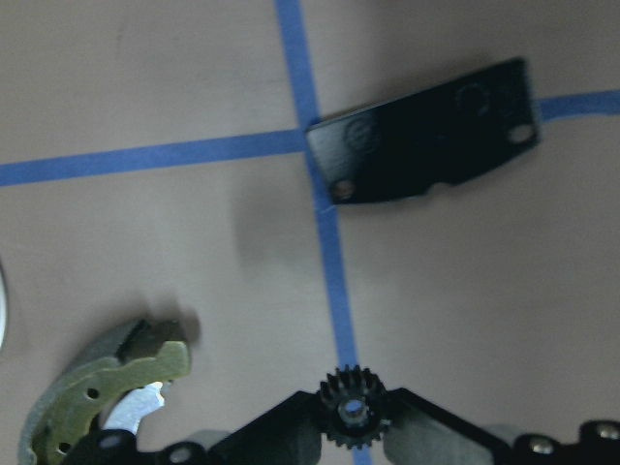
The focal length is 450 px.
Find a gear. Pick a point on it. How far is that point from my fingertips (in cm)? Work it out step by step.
Where the fingertips would meet: pixel (347, 395), depth ≈ 16.0 cm
Gear: pixel (352, 394), depth ≈ 13.8 cm
Forward = object depth − fingertip depth = 13.8 − 16.0 = -2.2 cm
Right of the fingertips ≈ 0.0 cm
Down from the fingertips ≈ -0.8 cm
Distance = √(forward² + right² + down²) = √((-2.2)² + 0.0² + (-0.8)²) = 2.3 cm
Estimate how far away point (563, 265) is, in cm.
20.5
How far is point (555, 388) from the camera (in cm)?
22.7
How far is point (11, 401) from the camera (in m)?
0.248
